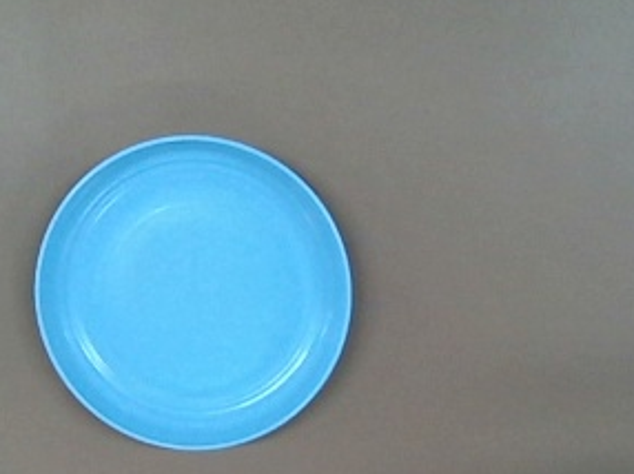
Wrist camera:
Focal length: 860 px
Is the blue plate at pixel (x=191, y=264) slimmer than 10 in?
Options: No | Yes
Yes
To get the blue plate at pixel (x=191, y=264) to the horizontal middle of the wrist-camera image, which way does it need to be moved sideways?
Options: left | right
right
